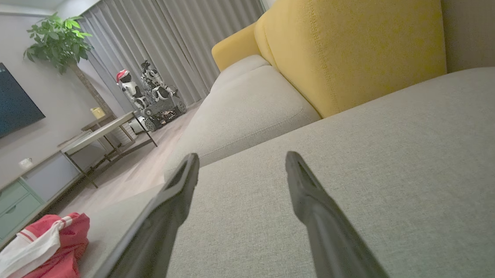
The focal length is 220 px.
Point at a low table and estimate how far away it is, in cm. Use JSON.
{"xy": [103, 131], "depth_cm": 202.4}
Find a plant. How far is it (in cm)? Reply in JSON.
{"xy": [57, 39], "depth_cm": 269.3}
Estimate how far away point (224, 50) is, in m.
2.791
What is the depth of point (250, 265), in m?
0.230
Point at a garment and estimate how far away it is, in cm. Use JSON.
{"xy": [45, 247], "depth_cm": 34.8}
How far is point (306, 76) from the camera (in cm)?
64.8
